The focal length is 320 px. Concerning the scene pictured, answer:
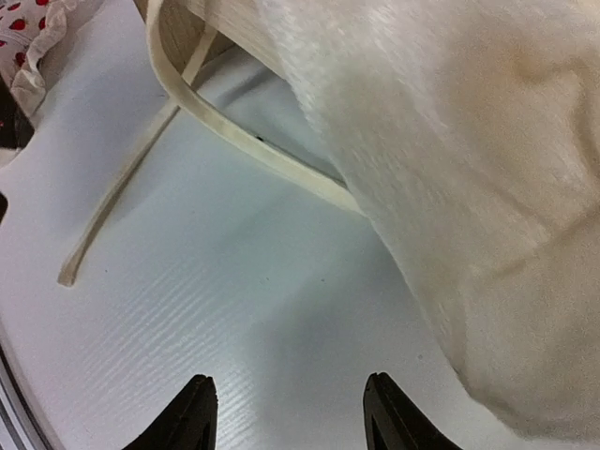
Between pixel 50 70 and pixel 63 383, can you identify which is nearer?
pixel 63 383

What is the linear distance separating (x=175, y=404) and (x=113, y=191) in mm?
157

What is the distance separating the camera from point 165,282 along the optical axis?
0.549ft

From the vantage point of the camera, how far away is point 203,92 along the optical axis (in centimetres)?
20.5

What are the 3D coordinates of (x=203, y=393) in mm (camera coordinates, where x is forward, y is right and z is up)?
(88, -28, -52)

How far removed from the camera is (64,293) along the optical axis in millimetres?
167

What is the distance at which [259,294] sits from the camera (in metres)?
0.164

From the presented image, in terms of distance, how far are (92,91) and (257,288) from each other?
21.0cm

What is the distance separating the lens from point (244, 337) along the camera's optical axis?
0.158m

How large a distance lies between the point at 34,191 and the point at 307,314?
0.218 meters

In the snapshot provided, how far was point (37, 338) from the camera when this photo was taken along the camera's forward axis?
0.158m

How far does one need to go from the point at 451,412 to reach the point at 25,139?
0.899 ft

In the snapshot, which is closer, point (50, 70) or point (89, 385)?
point (89, 385)

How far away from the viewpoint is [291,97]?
20.0 centimetres

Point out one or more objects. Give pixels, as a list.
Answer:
- cushion (470, 187)

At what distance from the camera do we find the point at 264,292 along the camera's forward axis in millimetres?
165

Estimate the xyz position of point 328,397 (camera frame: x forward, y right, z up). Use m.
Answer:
(0.148, 0.018, -0.087)
